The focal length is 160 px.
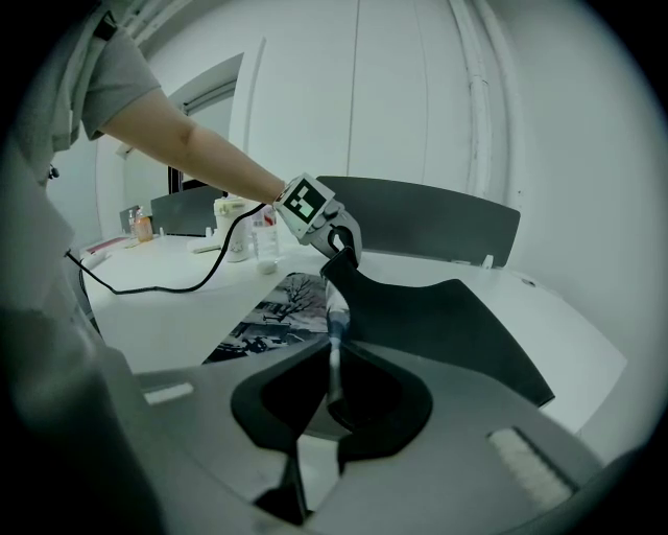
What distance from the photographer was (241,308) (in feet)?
0.818

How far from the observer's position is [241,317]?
230 mm

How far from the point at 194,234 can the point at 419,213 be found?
1.038 m

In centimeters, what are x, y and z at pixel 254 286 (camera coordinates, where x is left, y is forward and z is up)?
(18.0, 31.6, -4.9)

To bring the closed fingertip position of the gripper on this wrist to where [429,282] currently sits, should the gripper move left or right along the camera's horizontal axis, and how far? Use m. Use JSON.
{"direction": "right", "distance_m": 0.246}

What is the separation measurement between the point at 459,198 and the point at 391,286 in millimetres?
394

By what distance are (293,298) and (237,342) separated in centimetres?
12.7

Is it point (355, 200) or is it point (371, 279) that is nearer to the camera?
point (371, 279)

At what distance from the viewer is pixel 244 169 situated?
22.3 centimetres

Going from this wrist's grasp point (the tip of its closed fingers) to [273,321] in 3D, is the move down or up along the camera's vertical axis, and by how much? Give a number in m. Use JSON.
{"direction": "down", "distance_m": 0.037}

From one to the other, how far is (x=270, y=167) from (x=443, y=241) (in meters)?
0.743

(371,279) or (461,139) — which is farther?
(461,139)

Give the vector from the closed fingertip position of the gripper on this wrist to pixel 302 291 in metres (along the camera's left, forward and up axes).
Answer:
(0.064, 0.205, -0.001)

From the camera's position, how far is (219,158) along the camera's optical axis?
0.192 metres

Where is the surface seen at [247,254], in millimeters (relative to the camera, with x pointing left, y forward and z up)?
(274, 445, 30)

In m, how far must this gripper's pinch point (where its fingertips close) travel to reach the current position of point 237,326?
0.182

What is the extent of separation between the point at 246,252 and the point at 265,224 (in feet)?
0.435

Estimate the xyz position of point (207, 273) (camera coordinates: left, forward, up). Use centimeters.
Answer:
(34.7, 35.1, -2.4)

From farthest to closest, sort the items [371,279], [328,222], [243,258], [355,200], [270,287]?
[355,200]
[243,258]
[371,279]
[270,287]
[328,222]

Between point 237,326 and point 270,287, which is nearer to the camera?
point 237,326

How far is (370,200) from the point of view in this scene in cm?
48.3

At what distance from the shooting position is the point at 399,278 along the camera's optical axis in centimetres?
38.9

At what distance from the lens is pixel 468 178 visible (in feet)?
1.600

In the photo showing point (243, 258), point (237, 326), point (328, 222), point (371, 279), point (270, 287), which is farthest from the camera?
point (243, 258)

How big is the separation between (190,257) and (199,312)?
0.359 m

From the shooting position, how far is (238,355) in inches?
6.42

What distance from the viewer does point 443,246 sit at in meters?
0.499
